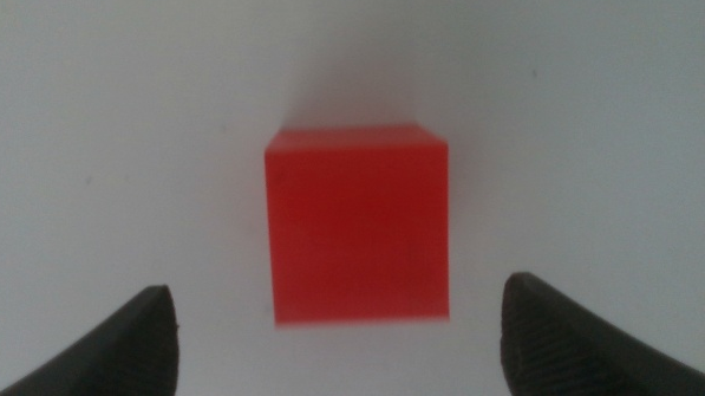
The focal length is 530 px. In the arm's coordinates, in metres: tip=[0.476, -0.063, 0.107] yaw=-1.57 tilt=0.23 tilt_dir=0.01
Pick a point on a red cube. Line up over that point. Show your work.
Red cube: at (359, 227)
Spot straight below the gripper: (346, 277)
Error right in the picture ≈ 0.004 m
Error up in the picture ≈ 0.014 m
Picture right, in the arm's axes = (cos(yaw), sin(yaw)) = (cos(-1.57), sin(-1.57)) = (0.001, -1.000)
Picture up, in the arm's axes = (-sin(yaw), cos(yaw)) = (1.000, 0.001)
Move = error right · picture right + error up · picture up = 0.004 · (0.001, -1.000) + 0.014 · (1.000, 0.001) = (0.014, -0.004) m
New position = tip + move = (0.476, -0.063) + (0.014, -0.004) = (0.490, -0.067) m
Distance to move = √(0.014² + (-0.004)²) = 0.015 m
Lined up already (within 0.02 m)? 0.015 < 0.02, so yes
